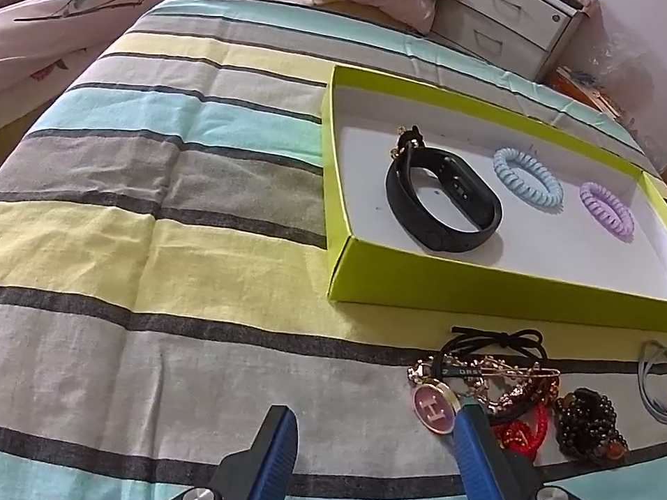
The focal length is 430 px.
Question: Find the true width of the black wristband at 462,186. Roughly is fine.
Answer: The estimated width of the black wristband at 462,186 is 61 millimetres.

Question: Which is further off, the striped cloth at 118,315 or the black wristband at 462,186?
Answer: Given the striped cloth at 118,315 and the black wristband at 462,186, the farther one from the lens is the black wristband.

